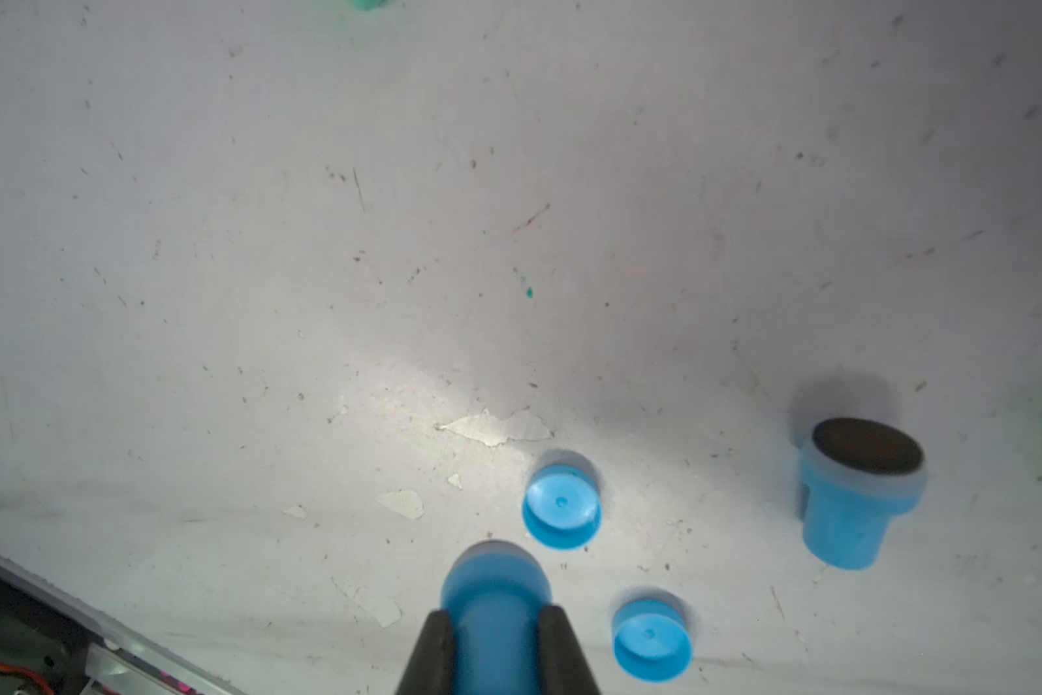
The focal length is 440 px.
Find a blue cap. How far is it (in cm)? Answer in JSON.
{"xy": [563, 499], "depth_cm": 14.7}
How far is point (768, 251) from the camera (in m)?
0.123
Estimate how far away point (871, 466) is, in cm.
11.3
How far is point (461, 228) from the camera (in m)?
0.137
